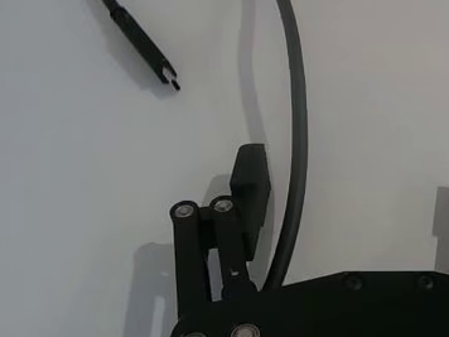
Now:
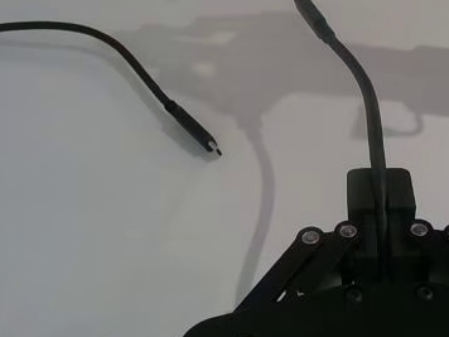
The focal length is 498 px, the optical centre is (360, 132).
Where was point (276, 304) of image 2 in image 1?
on the gripper
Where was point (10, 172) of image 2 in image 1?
out of view
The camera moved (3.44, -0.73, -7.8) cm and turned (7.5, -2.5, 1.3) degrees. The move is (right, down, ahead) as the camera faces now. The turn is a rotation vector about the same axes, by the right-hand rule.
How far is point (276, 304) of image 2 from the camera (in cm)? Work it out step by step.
In image 1: it moves with the camera, so can't triangulate
Depth by eye ≈ 11.0 cm
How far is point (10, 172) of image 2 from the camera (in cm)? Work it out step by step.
In image 1: out of view, so can't triangulate
Depth by eye ≈ 24.4 cm
